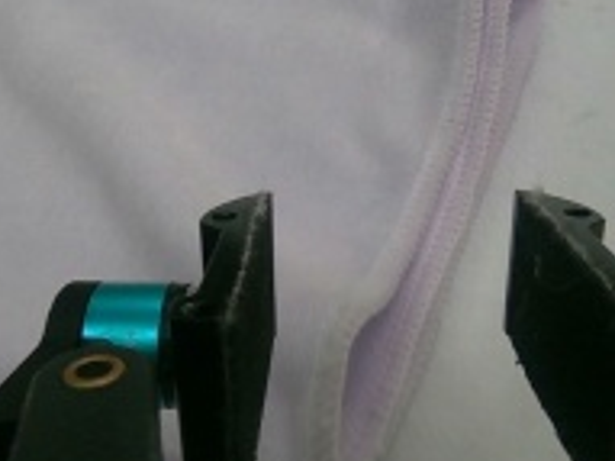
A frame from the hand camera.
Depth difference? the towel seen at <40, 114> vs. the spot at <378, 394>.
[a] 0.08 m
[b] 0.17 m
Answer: a
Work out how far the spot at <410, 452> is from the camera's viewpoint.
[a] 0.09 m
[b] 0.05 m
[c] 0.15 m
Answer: c
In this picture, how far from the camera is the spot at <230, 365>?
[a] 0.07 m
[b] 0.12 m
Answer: a
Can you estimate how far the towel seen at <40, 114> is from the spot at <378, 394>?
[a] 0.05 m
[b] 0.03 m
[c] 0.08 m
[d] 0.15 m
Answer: d
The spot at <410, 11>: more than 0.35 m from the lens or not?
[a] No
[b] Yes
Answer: a
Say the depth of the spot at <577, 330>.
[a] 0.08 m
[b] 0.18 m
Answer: a
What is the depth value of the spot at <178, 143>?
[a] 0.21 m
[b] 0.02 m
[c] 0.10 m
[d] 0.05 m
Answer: a
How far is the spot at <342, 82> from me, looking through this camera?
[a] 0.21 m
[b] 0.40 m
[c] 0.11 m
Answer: a
